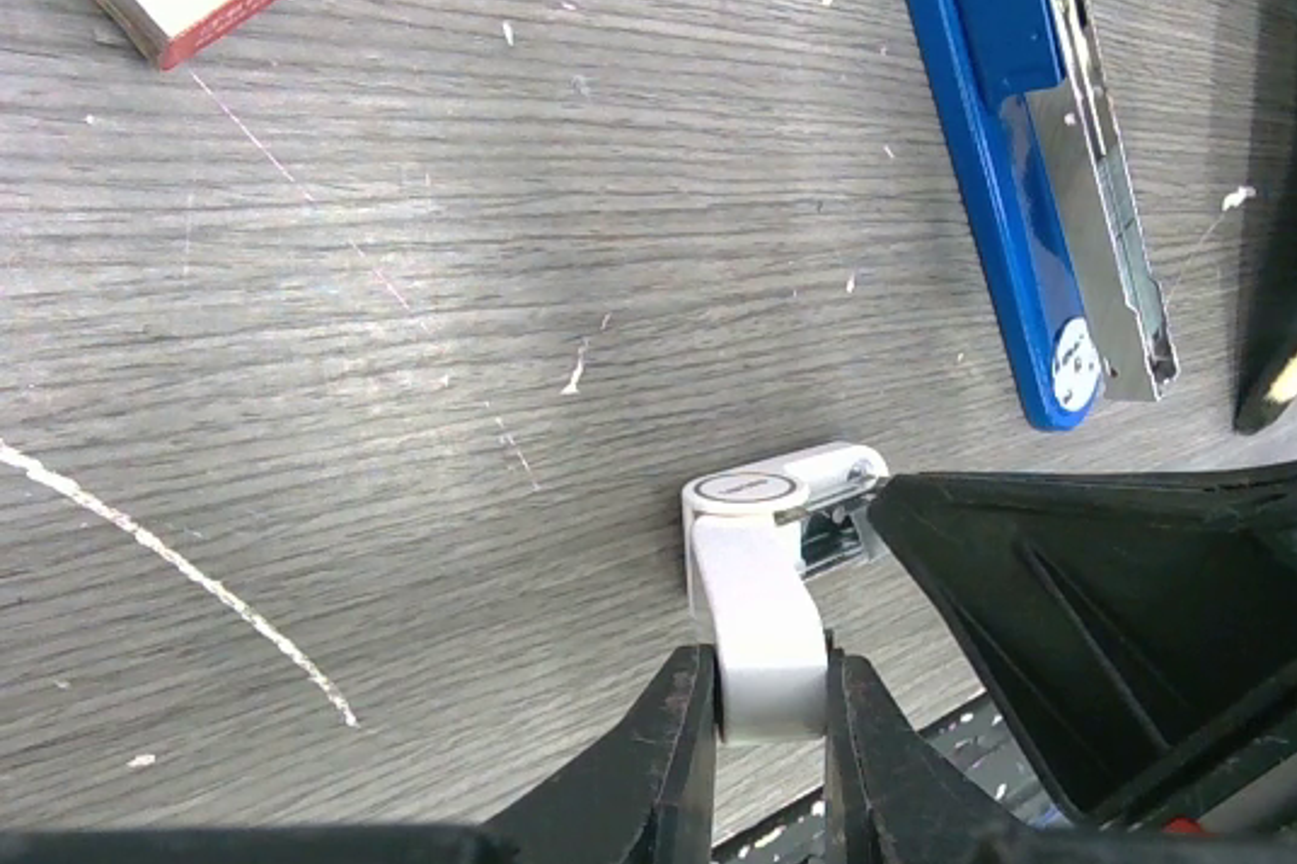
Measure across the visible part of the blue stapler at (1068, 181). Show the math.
Real span ≈ 4.1 cm
Edges: (967, 210), (1125, 165)
Span in the image = √((1125 - 967)² + (210 - 165)²) = 164 px
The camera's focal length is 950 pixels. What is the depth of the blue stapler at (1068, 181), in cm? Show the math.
Depth = focal length × real span / span in the image = 950 × 4.1 / 164 = 23.7 cm
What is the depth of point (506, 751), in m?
0.18
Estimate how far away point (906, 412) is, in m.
0.25
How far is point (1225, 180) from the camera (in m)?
0.36
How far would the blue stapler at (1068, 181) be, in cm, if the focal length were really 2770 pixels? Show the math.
Depth = focal length × real span / span in the image = 2770 × 4.1 / 164 = 69.2 cm
